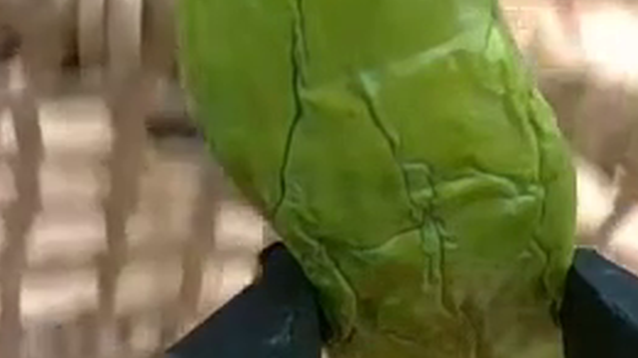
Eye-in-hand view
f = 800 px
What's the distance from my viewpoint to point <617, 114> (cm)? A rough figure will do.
I'd say 16 centimetres.
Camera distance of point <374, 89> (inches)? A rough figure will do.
Roughly 3 inches from the viewpoint.
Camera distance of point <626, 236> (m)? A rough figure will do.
I'd estimate 0.19 metres.
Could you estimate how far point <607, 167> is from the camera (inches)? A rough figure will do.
It's 7 inches away.
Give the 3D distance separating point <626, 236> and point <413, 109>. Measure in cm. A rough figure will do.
Approximately 12 centimetres.
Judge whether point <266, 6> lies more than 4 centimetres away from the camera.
yes
